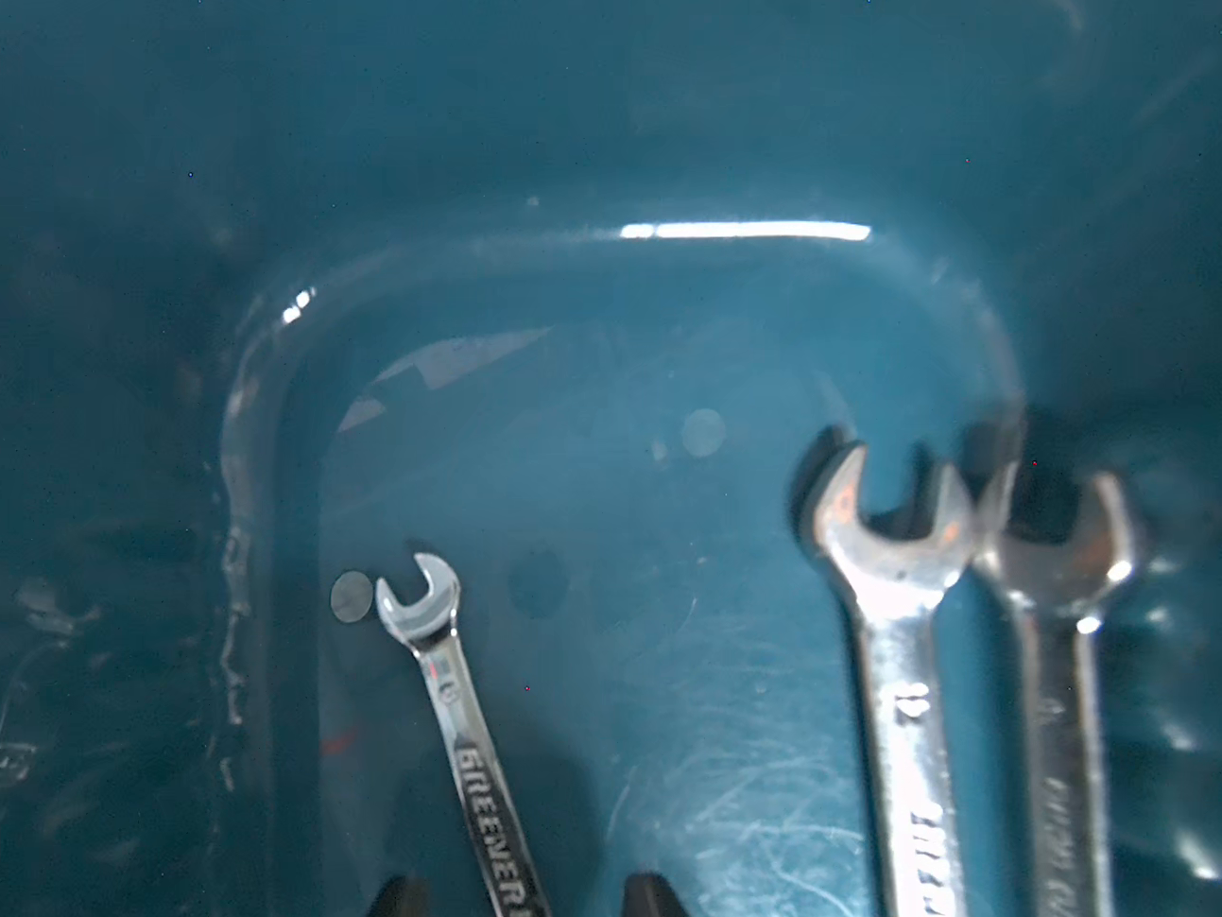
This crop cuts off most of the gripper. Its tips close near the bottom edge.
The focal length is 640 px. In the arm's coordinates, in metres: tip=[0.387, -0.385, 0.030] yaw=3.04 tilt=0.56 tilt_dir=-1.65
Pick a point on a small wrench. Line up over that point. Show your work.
Small wrench: pixel (494, 821)
Where the gripper would land: (531, 870)
Error right in the picture: about -0.006 m
Error up in the picture: about 0.007 m
Picture right, in the arm's axes = (cos(yaw), sin(yaw)) = (cos(3.04), sin(3.04)) = (-0.995, 0.101)
Picture up, in the arm's axes = (-sin(yaw), cos(yaw)) = (-0.101, -0.995)
Move = error right * picture right + error up * picture up = -0.006 * (-0.995, 0.101) + 0.007 * (-0.101, -0.995) = (0.005, -0.008) m
Target = tip + move = (0.387, -0.385) + (0.005, -0.008) = (0.392, -0.393) m
Length of the move = sqrt(0.005^2 + (-0.008)^2) = 0.009 m
Lined up before moving (within 0.02 m)? 0.009 < 0.02, so yes
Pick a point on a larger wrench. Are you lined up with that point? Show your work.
Larger wrench: pixel (895, 693)
Where the gripper would land: (531, 870)
Error right in the picture: about 0.061 m
Error up in the picture: about 0.027 m
Picture right, in the arm's axes = (cos(yaw), sin(yaw)) = (cos(3.04), sin(3.04)) = (-0.995, 0.101)
Picture up, in the arm's axes = (-sin(yaw), cos(yaw)) = (-0.101, -0.995)
Move = error right * picture right + error up * picture up = 0.061 * (-0.995, 0.101) + 0.027 * (-0.101, -0.995) = (-0.063, -0.021) m
Target = tip + move = (0.387, -0.385) + (-0.063, -0.021) = (0.324, -0.406) m
Length of the move = sqrt((-0.063)^2 + (-0.021)^2) = 0.066 m
Lined up (within 0.02 m)? 0.066 >= 0.02, so no
